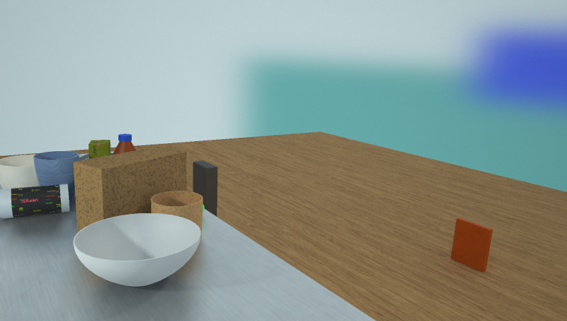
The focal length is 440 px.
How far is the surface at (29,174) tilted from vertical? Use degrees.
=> approximately 2°
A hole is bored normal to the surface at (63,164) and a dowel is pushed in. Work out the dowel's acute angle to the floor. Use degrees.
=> approximately 3°
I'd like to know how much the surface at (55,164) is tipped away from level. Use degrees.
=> approximately 88°
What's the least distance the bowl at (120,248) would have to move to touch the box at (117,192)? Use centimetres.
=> approximately 3.8 cm
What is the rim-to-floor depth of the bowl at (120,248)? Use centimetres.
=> approximately 6.4 cm
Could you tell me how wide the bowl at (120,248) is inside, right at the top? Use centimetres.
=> approximately 17.9 cm
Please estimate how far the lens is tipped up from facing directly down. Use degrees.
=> approximately 77°
